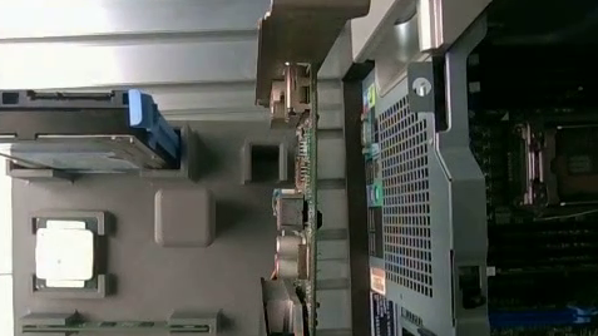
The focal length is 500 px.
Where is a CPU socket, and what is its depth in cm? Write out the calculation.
Pixel: (578, 156)
Edge pixels: (577, 115), (578, 209)
Apparent span = √((578 − 577)² + (209 − 115)²) = 94 px
Actual span ≈ 7.2 cm
Depth = focal length × actual span ÷ apparent span = 500 × 7.2 ÷ 94 = 38.3 cm
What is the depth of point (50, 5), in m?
0.39
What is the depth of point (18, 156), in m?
0.29
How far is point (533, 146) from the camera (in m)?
0.37
